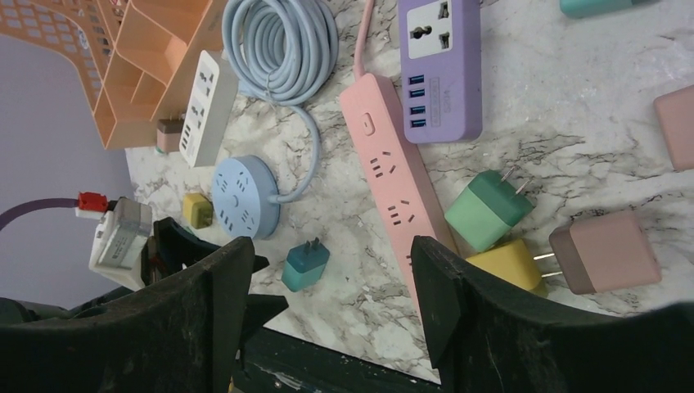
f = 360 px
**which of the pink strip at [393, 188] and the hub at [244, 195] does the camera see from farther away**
The hub

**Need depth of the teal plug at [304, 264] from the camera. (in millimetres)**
366 mm

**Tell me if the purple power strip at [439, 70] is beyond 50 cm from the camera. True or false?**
False

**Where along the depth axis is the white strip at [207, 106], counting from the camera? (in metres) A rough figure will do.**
0.45 m

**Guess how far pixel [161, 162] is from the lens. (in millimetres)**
631 mm

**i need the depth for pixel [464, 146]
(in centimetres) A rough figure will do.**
27 cm

